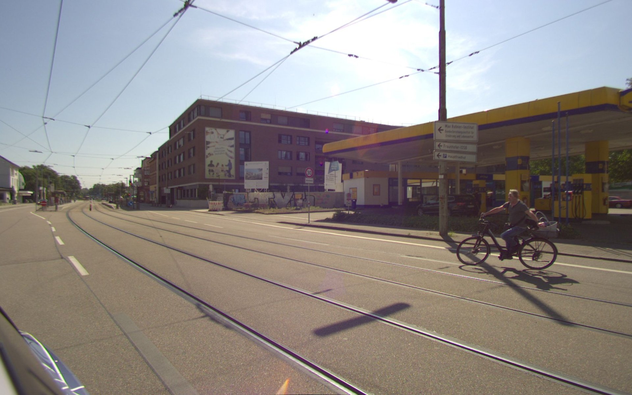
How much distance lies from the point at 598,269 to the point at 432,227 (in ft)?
28.9

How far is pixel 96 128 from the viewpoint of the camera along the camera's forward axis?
18.2 metres

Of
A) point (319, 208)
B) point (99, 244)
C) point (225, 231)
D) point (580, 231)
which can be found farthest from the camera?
point (319, 208)

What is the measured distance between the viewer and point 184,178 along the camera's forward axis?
204 ft

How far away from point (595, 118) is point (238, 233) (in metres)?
16.7

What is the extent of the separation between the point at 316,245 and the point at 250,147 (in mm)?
49936

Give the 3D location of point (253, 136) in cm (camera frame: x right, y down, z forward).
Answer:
(-1016, -1034, 5847)

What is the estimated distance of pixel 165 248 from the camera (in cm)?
995

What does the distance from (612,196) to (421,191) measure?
18.7 meters

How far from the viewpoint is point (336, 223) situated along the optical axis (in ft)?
66.6

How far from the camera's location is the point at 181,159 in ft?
211

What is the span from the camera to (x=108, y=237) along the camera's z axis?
510 inches

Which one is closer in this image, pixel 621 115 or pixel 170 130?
pixel 621 115

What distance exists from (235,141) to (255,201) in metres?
21.8

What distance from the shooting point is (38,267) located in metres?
7.21

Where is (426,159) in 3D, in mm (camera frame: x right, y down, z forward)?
(10578, -3278, 30073)

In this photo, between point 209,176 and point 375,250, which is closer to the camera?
point 375,250

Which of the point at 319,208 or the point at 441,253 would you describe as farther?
the point at 319,208

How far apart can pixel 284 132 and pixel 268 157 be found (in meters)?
5.72

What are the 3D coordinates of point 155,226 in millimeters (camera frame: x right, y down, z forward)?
(-8603, 1649, 18170)

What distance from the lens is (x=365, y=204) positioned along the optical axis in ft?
103

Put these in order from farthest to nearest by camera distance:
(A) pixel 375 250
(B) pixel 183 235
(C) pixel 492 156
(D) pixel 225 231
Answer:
(C) pixel 492 156, (D) pixel 225 231, (B) pixel 183 235, (A) pixel 375 250

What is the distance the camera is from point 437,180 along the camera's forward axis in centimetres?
3376
